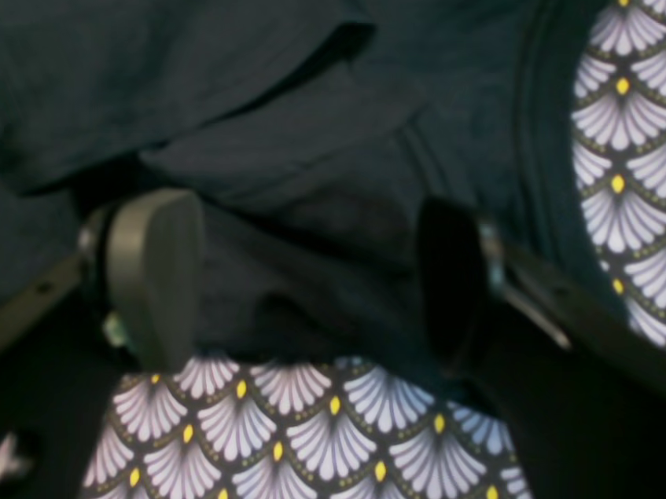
(1) Which is farther away in this picture, the point at (x=422, y=491) or the point at (x=534, y=75)?
Solution: The point at (x=534, y=75).
(2) Would you say the point at (x=549, y=201) lies more than 90 mm from where the camera is? (Y/N)
Solution: Y.
(3) how far away is the point at (x=221, y=343) from the camera in this shot
Solution: 168 mm.
(4) How far is the point at (x=549, y=201) located from the point at (x=1, y=146)?
Solution: 230 mm.
